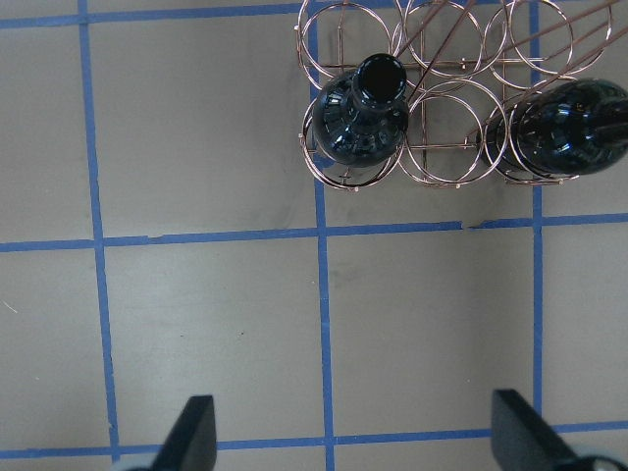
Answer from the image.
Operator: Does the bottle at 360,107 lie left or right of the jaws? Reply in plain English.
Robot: Going by the photo, right.
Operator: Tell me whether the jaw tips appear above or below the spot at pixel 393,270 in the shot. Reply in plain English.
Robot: In the shot, the jaw tips are below the spot at pixel 393,270.
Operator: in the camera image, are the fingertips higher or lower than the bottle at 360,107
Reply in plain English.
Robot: The fingertips are lower in the camera image.
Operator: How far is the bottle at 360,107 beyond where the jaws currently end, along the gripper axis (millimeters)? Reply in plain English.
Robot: Something like 100 millimeters.
